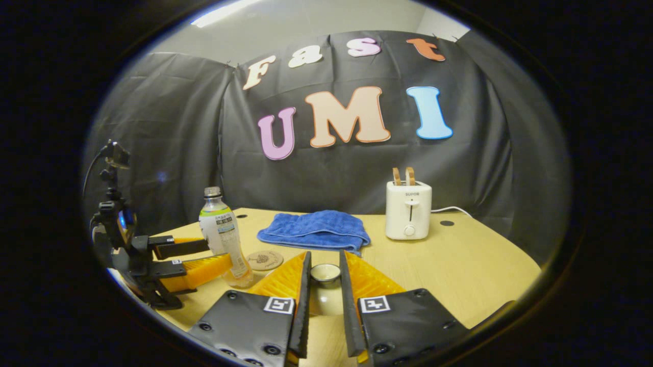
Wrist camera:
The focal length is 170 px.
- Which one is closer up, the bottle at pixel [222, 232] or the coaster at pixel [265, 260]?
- That would be the bottle.
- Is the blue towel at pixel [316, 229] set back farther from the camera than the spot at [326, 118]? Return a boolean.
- false
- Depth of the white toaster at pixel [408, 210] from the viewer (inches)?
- It's about 15.2 in away.
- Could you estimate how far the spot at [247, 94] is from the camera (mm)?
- Close to 963 mm.
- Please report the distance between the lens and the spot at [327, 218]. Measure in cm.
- Roughly 51.1 cm from the viewpoint.
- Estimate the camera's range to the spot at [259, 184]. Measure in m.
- Its depth is about 0.971 m.
